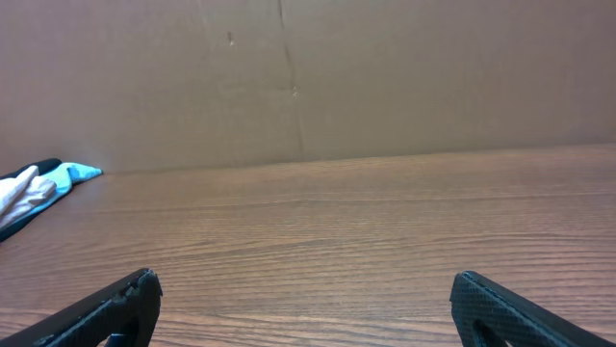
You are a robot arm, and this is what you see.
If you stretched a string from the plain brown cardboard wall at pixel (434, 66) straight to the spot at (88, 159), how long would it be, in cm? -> Approx. 77 cm
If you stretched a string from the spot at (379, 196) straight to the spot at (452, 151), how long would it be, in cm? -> Approx. 22 cm
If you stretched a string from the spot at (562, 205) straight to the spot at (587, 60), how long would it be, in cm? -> Approx. 29 cm
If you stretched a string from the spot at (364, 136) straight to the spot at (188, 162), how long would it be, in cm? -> Approx. 39 cm
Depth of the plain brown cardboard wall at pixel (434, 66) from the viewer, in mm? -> Approx. 554 mm
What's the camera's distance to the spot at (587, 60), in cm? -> Approx. 52 cm
